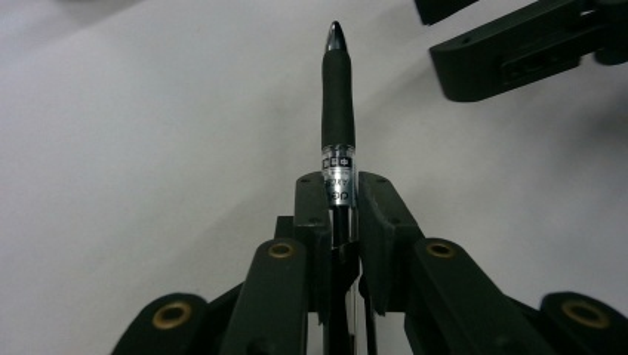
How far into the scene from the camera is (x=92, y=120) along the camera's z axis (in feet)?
0.53

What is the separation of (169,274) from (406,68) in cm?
16.0

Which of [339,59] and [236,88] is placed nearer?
[339,59]

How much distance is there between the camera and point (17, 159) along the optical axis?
0.15 meters

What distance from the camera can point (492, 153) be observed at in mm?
160

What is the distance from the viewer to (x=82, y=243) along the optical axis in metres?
0.13

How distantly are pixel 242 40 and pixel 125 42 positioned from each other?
6.8 cm

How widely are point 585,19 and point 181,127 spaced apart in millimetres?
160

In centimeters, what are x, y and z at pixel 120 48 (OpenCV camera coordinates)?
(-11.1, -7.5, 18.3)

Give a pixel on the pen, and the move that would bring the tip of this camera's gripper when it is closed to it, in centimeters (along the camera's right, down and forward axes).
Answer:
(338,119), offset (-0.2, -2.5, -1.6)

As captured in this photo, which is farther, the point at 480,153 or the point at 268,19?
the point at 268,19

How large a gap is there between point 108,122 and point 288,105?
9.0cm

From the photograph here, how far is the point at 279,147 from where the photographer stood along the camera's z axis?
157mm

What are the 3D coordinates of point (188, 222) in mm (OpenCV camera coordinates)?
(-54, 19, 138)

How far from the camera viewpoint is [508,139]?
0.16 metres

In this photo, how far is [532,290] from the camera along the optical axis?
131 mm

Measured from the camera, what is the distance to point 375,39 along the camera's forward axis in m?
0.19

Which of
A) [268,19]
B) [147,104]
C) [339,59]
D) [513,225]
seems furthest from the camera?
[268,19]
